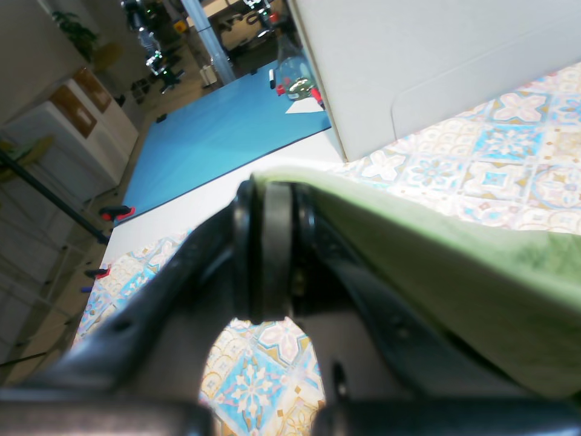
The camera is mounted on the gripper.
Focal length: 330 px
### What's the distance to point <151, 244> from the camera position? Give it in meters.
0.78 m

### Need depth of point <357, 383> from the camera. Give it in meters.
0.07 m

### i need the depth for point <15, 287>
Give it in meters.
2.22 m

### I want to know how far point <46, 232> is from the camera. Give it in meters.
2.63 m

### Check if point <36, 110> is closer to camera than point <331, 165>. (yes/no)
No

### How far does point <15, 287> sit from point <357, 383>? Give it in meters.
2.97 m

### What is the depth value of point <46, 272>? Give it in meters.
2.50 m

